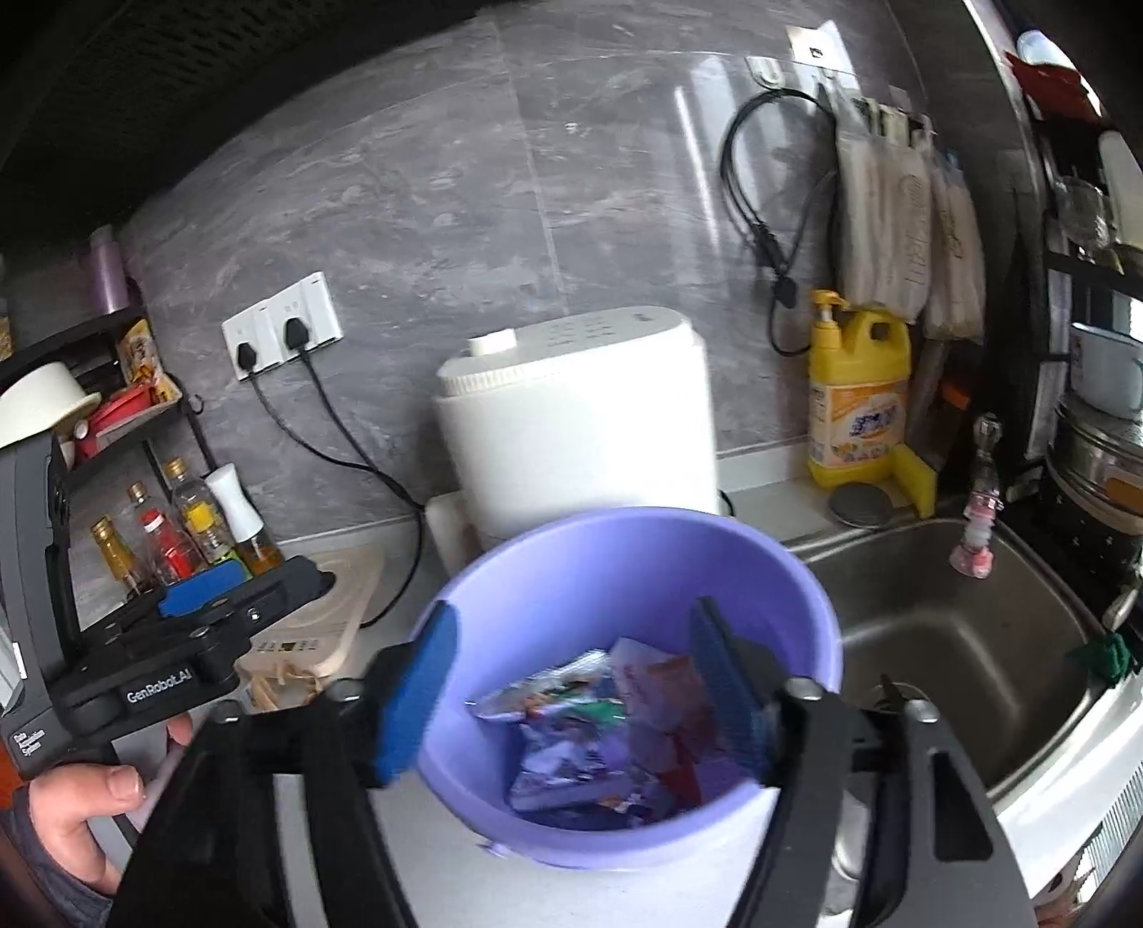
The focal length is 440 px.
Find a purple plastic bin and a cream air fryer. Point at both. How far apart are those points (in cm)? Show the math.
Purple plastic bin: pixel (577, 584), depth ≈ 27.3 cm
Cream air fryer: pixel (577, 414), depth ≈ 26.4 cm
Difference in the image plane ≈ 10.6 cm
Depth difference = 27.3 − 26.4 = 0.9 cm
Straight-line distance = √(difference in the image plane² + depth difference²) = √(10.6² + 0.9²) = 10.6 cm
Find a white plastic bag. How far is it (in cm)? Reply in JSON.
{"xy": [886, 195], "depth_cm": 30.4}
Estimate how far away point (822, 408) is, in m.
0.441
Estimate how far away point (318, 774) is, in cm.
5.3
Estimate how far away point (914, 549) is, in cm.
40.6
